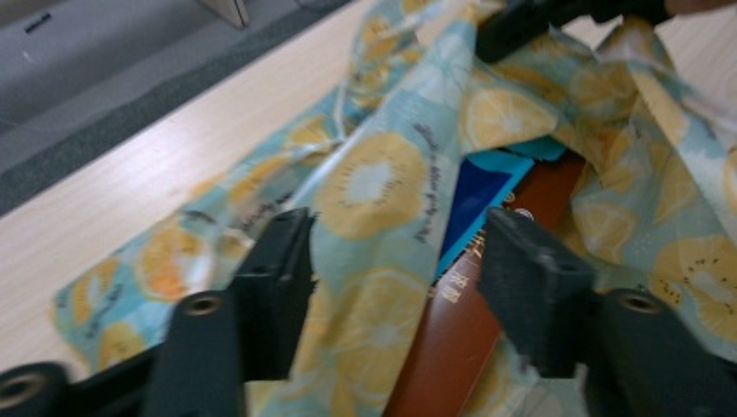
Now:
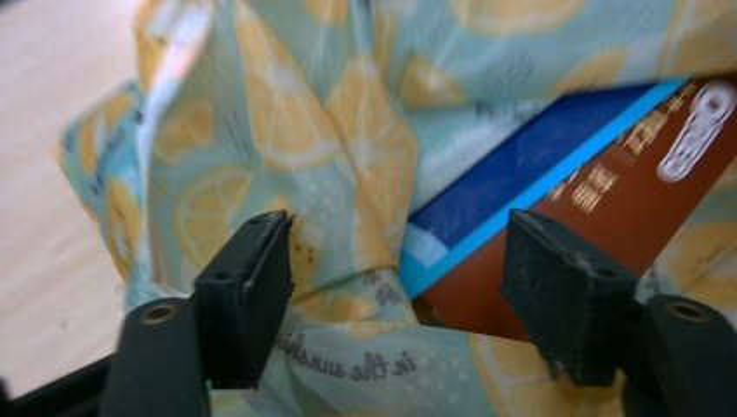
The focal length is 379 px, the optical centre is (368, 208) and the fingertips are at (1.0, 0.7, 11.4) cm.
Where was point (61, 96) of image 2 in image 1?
[57, 269]
